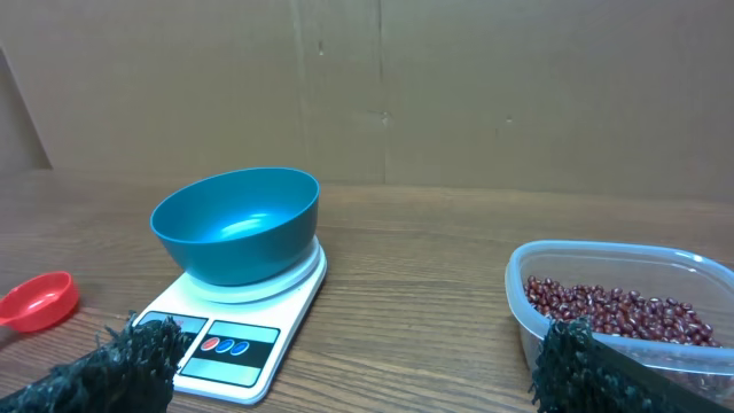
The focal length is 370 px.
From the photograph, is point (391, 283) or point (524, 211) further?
point (524, 211)

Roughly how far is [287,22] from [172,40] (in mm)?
226

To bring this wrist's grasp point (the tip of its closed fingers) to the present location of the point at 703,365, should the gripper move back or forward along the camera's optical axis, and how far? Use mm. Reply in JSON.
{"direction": "forward", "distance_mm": 115}

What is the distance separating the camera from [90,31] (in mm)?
689

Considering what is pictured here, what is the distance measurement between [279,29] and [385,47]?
0.177m

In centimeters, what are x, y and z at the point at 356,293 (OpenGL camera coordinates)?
(-0.8, -9.4, -39.4)

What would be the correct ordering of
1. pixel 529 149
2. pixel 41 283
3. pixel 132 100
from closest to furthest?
pixel 41 283 → pixel 529 149 → pixel 132 100

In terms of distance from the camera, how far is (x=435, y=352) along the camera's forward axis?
0.316 metres

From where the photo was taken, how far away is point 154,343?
8.4 cm

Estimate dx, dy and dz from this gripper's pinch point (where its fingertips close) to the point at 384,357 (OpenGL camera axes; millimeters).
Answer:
(18, -95, -220)

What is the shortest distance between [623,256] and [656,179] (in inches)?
12.39

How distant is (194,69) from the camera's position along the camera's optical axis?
0.662 metres

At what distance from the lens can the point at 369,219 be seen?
1.765 ft

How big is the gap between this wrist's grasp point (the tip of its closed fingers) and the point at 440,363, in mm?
241

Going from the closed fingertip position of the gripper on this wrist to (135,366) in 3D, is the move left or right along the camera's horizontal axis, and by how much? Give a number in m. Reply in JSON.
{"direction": "left", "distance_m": 0.048}

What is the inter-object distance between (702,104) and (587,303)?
0.383 metres

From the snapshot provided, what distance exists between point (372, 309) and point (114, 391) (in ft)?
1.019

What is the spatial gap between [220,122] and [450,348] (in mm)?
576

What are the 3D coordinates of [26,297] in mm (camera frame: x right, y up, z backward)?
(-354, -98, -388)

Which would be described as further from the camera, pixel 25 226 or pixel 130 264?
pixel 25 226

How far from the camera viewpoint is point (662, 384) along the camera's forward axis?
61mm

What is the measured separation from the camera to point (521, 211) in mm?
528

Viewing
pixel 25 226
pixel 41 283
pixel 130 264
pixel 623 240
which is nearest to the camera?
pixel 41 283

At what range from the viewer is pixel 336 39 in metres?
0.574

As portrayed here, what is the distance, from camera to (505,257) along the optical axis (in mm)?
433

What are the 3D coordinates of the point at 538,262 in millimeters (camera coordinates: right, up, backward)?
(150, -50, -319)

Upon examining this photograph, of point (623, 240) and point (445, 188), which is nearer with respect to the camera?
point (623, 240)
